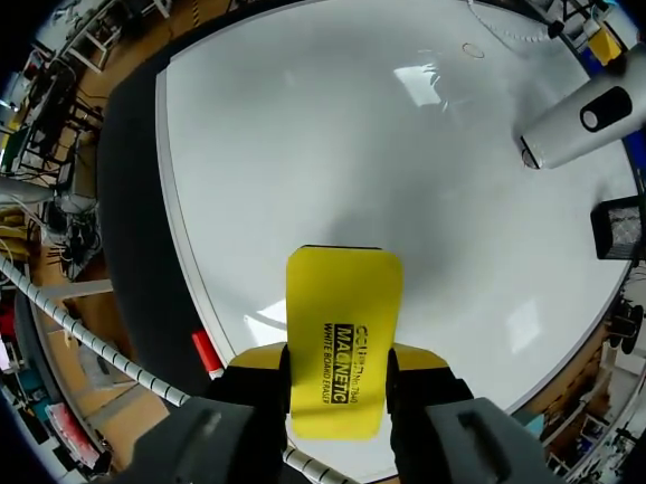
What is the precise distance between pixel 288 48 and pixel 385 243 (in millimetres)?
223

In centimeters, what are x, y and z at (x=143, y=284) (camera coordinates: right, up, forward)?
(-18.5, -4.2, 18.7)

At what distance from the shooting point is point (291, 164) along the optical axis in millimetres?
178

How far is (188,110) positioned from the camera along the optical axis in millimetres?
188

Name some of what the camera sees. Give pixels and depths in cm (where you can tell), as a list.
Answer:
- small black basket (618, 231)
- eraser (344, 345): 8.8 cm
- probe (585, 117)

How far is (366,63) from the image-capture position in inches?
7.09

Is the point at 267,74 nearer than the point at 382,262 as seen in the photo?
No

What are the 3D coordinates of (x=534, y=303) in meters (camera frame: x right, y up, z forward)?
(0.213, -0.062, 0.160)

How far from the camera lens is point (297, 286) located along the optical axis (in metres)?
0.090

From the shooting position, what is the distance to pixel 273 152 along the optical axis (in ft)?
0.590

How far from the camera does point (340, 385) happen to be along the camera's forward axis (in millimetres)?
88

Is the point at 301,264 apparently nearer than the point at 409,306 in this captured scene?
Yes

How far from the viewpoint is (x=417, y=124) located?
6.86 inches

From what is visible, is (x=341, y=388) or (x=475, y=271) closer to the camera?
(x=341, y=388)

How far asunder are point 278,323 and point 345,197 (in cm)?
11.0

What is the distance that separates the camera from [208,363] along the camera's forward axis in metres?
0.171

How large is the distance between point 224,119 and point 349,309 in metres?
0.199

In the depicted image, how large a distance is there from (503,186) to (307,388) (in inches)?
8.81
